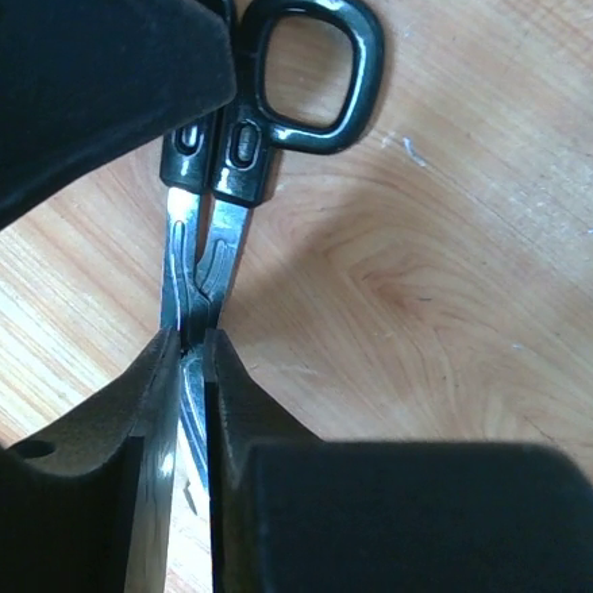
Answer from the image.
> Compute the lateral displacement of the scissors from the center of the fingertips. (in centimeters)
0.7 cm right
> If the end effector travels 1 cm straight along where it's pointed, does it stop short of the scissors? Answer yes or no.
Yes
